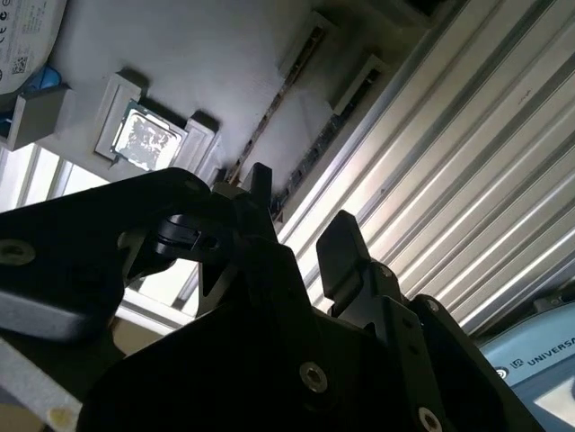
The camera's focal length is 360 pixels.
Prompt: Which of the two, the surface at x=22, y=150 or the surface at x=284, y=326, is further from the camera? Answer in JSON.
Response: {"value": "surface at x=22, y=150"}

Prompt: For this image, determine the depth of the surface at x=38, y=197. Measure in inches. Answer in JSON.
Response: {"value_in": 10.0}

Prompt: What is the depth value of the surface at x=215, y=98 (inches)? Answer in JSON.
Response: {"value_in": 8.3}

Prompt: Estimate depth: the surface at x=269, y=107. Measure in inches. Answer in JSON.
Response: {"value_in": 8.4}

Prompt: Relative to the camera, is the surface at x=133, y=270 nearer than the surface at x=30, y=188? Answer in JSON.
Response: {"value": true}

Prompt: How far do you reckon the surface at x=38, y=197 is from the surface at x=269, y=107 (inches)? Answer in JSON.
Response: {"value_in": 7.2}

